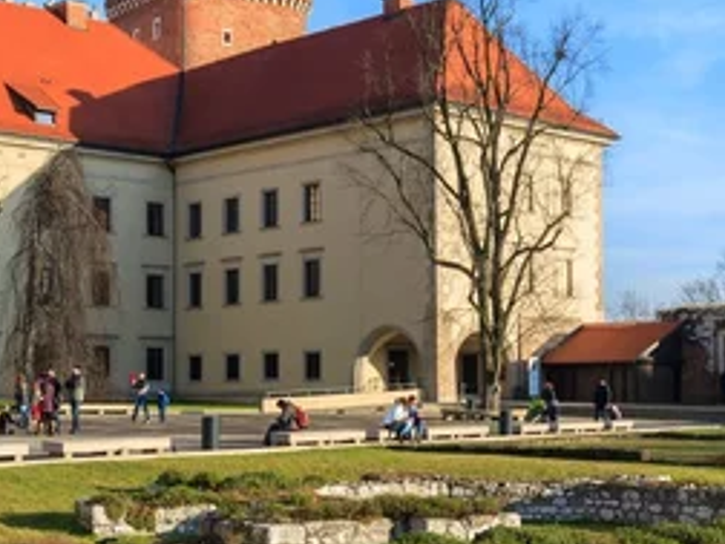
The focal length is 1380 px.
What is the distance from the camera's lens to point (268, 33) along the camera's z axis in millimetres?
73650

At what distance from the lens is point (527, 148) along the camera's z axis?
51.7 metres

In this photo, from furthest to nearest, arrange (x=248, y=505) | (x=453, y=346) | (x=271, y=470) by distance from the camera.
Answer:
(x=453, y=346) → (x=271, y=470) → (x=248, y=505)

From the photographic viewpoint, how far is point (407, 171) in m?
54.7

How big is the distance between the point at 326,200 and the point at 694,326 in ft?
51.6

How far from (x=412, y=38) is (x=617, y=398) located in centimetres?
1657

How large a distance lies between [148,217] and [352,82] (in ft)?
39.5

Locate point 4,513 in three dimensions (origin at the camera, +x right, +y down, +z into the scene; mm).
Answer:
(-4945, 3336, 18970)

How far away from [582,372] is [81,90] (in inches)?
1009

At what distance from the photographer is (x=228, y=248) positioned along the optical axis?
201ft

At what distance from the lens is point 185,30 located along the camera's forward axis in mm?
70776

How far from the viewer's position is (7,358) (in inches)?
2272

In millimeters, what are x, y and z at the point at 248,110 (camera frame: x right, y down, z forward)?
(-5011, -7086, 61549)

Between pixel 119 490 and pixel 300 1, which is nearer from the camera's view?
pixel 119 490

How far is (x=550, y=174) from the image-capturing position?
5823 cm

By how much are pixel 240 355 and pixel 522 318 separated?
1292cm

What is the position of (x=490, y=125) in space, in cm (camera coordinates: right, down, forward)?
(439, -501, 4767)

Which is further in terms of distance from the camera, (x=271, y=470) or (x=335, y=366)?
(x=335, y=366)

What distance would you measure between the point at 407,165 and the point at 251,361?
39.1ft

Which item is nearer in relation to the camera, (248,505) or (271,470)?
(248,505)

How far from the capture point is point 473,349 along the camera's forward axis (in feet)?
183

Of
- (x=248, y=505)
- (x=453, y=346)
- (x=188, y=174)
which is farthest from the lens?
(x=188, y=174)

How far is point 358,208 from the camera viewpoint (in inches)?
2209
